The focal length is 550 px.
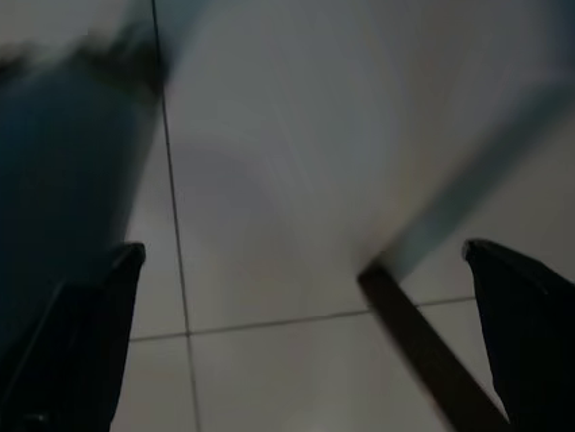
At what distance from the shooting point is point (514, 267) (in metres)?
0.098

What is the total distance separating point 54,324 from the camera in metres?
0.078

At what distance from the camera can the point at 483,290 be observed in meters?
0.110

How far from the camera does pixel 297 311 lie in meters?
0.720

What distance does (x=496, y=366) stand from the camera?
10.6cm

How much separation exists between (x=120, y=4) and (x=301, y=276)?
0.384 meters

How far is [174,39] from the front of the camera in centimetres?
57.5

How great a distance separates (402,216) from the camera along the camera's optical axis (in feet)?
2.307

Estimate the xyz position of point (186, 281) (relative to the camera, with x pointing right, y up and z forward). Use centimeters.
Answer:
(-12.5, -8.0, 68.3)

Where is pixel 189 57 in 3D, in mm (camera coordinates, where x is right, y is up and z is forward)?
(-107, 173, 583)

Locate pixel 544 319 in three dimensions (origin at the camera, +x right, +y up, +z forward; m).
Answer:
(0.040, -0.016, 0.089)

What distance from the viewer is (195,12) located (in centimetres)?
57.0

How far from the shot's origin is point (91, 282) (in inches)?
3.48
